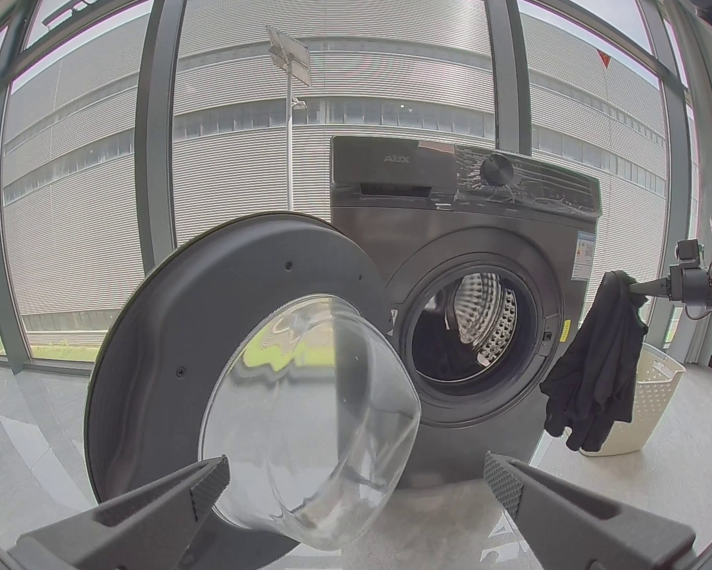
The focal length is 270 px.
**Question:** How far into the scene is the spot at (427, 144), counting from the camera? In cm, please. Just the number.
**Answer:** 44.0

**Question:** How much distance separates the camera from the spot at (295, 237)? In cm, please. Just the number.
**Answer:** 23.8

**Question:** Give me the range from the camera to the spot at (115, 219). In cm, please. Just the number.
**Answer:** 94.8

